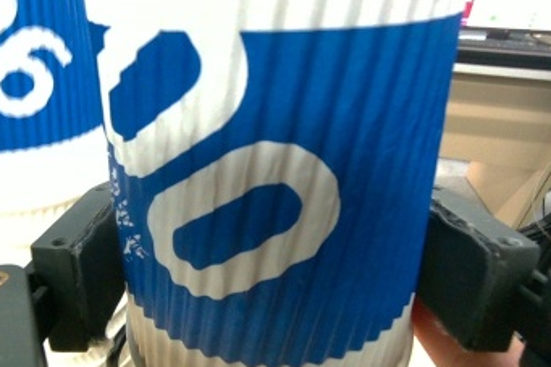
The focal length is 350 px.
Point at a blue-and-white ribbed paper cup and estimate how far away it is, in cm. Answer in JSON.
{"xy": [275, 86], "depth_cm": 4.4}
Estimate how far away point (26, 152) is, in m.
0.12
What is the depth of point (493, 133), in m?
1.39
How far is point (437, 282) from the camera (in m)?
0.08
